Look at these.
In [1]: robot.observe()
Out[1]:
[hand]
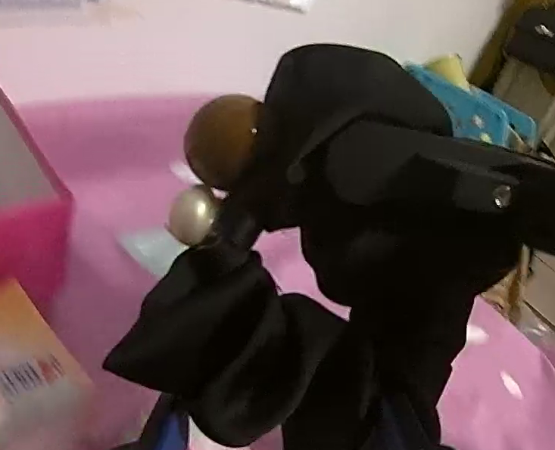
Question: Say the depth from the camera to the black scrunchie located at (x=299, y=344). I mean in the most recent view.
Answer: Approximately 116 mm

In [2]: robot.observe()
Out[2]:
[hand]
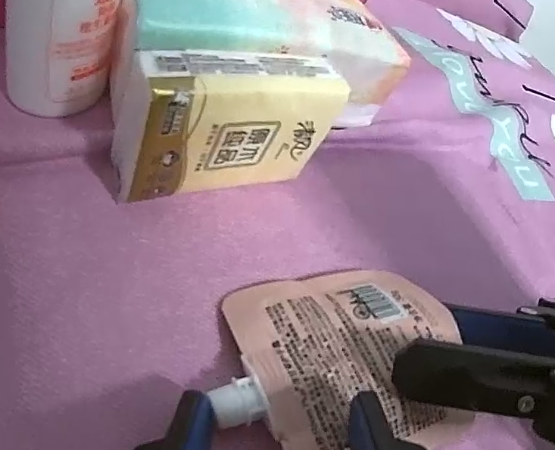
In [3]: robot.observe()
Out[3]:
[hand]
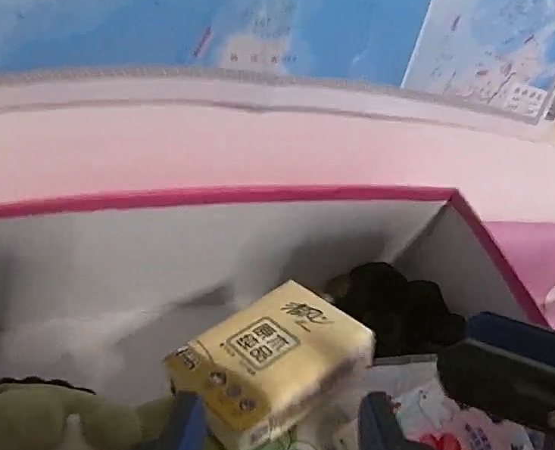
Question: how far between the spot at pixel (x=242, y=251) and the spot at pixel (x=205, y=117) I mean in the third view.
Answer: Approximately 75 mm

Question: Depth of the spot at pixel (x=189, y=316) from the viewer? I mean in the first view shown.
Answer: Approximately 106 mm

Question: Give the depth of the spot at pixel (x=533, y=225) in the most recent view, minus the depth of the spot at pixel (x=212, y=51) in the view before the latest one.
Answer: 234 mm

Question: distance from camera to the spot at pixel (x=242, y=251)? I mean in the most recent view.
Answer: Approximately 255 mm

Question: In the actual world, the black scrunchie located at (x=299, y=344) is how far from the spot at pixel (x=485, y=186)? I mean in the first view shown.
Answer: Approximately 60 mm

